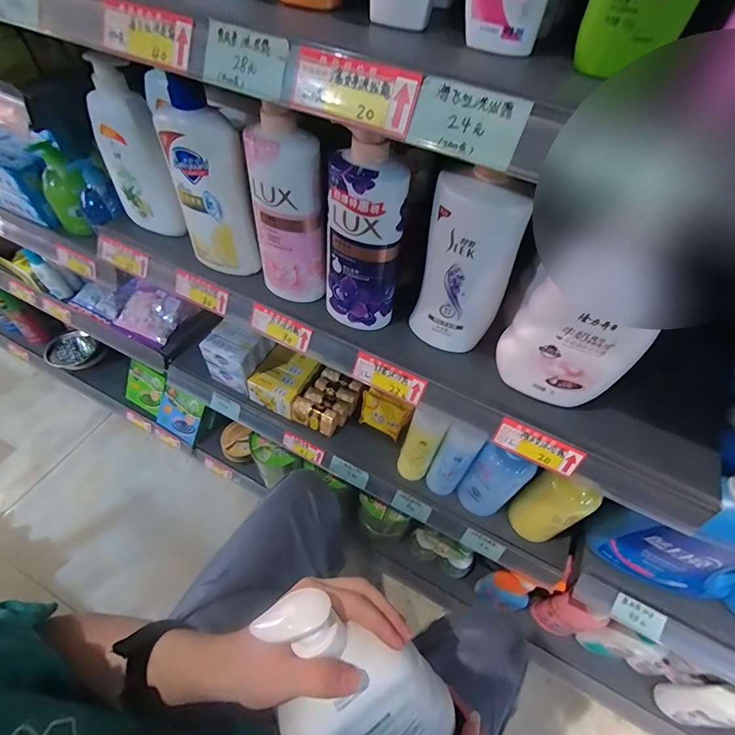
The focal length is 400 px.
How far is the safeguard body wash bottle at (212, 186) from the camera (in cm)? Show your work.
Edges: (178, 75), (241, 275)
Real size ≈ 25.4 cm
Size in the image = sqrt((241 - 178)^2 + (275 - 75)^2) = 210 px
Distance = focal length * real size / size in the image = 400 * 25.4 / 210 = 48.4 cm
